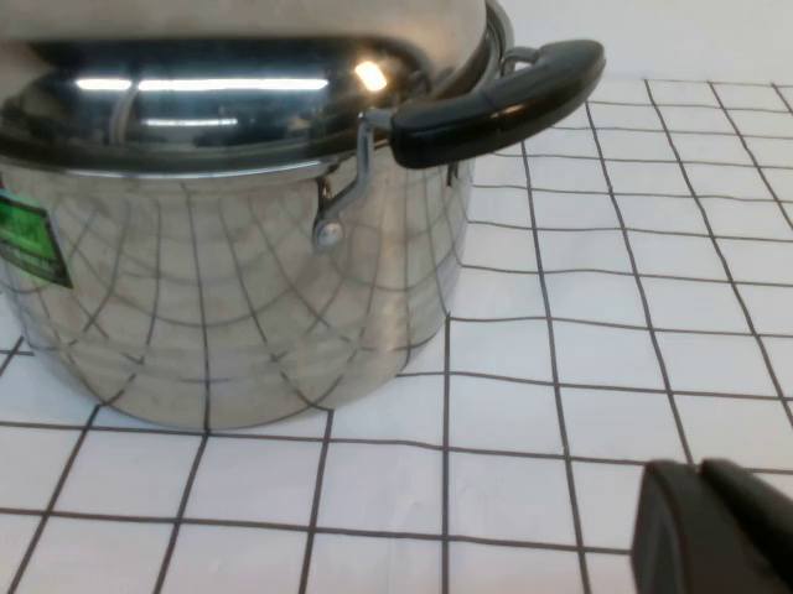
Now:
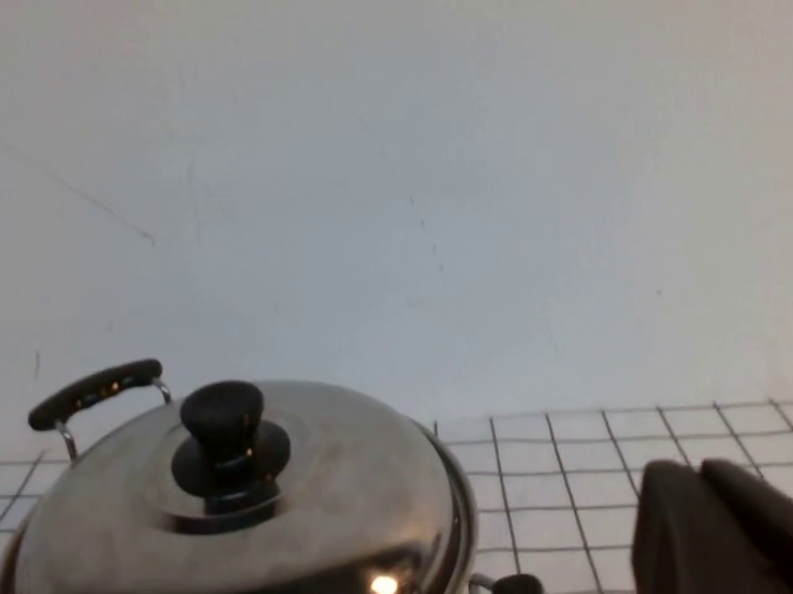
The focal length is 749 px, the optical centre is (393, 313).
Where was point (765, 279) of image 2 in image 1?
out of view
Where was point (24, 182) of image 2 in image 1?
out of view
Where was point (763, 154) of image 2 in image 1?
out of view
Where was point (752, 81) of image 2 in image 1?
out of view
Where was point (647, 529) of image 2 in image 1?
on the gripper
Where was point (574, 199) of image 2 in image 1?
out of view
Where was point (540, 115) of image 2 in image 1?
out of view
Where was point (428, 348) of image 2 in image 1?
out of view
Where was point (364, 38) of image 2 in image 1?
out of view
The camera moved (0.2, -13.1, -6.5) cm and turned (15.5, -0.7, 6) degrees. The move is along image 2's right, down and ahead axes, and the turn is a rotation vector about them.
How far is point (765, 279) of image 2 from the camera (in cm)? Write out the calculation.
Same point in image 1: out of view, so can't triangulate
Depth by eye ≈ 62.3 cm
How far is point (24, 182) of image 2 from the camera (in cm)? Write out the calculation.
Same point in image 1: out of view, so can't triangulate
Depth by eye ≈ 55.3 cm
